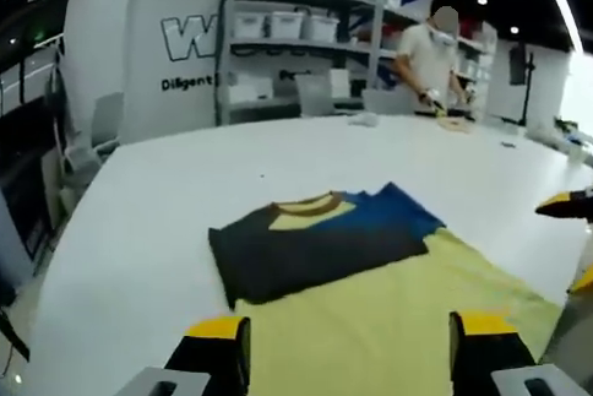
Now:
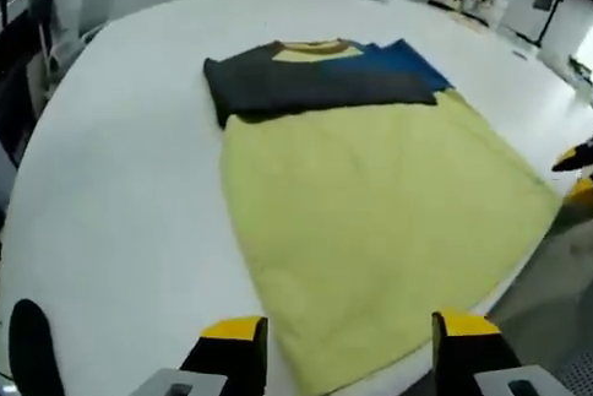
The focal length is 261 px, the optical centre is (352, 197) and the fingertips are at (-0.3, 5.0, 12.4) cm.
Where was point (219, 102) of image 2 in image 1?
[227, 281]
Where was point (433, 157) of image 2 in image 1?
[426, 314]
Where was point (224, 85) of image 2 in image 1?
[229, 263]
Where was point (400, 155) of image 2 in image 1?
[394, 320]
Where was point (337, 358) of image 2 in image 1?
out of view
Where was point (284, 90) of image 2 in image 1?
[284, 267]
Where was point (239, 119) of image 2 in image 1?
[246, 302]
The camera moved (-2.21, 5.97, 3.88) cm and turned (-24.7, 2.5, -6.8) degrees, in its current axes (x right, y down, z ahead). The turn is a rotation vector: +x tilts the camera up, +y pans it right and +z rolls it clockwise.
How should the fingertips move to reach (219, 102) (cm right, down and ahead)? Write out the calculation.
Match in image 1: (227, 281)
Lens distortion: too large to triangulate
Estimated depth ≈ 22.8 cm
Right of the camera ≈ -13.4 cm
Down from the camera ≈ -9.7 cm
From the fingertips = (right, down, depth) - fingertips = (-13.4, -9.7, 22.8) - (-0.3, 5.0, 12.4) = (-13.1, -14.7, 10.4) cm
Between the fingers? no
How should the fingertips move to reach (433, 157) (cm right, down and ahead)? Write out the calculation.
Match in image 1: (426, 314)
Lens distortion: too large to triangulate
Estimated depth ≈ 26.2 cm
Right of the camera ≈ 8.5 cm
Down from the camera ≈ -4.2 cm
From the fingertips = (right, down, depth) - fingertips = (8.5, -4.2, 26.2) - (-0.3, 5.0, 12.4) = (8.8, -9.2, 13.8) cm
Between the fingers? no
